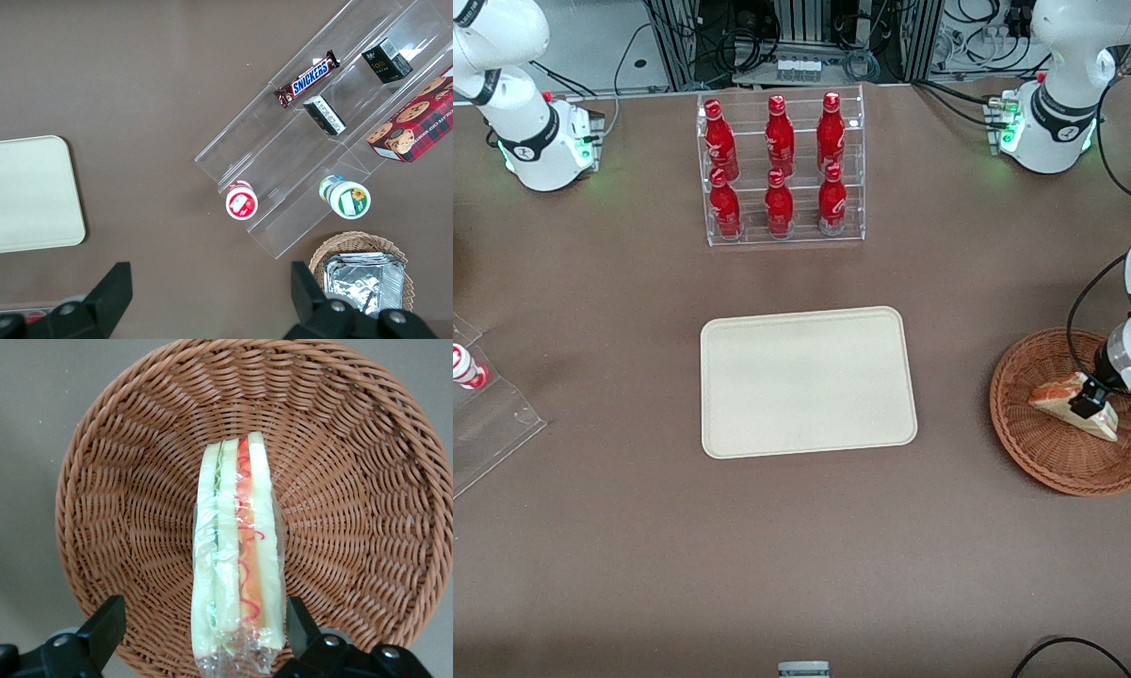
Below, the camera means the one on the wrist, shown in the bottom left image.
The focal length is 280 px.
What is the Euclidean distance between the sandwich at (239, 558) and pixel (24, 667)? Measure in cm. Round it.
10
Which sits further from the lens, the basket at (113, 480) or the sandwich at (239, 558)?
basket
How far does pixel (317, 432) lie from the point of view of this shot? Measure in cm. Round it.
23
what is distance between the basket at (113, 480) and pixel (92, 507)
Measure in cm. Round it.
3
